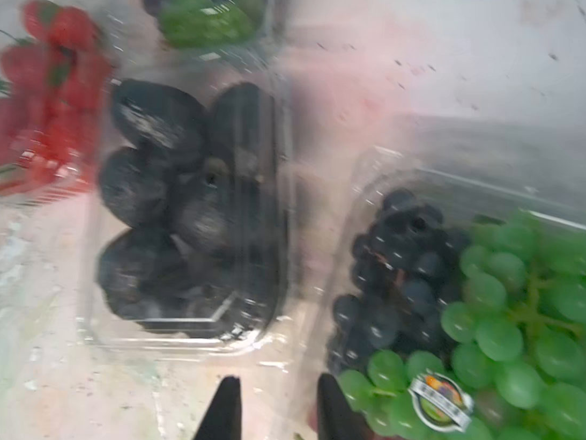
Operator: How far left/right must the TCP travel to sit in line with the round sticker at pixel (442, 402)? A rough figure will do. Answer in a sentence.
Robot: To be in line with the round sticker at pixel (442, 402), the fingertips should slide 7 centimetres to the right.
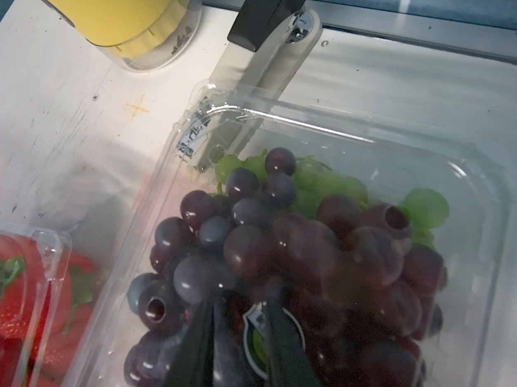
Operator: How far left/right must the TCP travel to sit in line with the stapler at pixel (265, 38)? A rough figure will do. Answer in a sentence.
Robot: To be in line with the stapler at pixel (265, 38), the fingertips should slide 2 centimetres to the right.
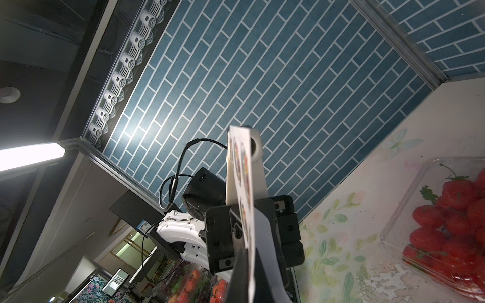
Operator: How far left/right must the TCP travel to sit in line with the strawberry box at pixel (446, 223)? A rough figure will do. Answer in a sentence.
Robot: To be in line with the strawberry box at pixel (446, 223), the fingertips should slide 32 centimetres to the right.
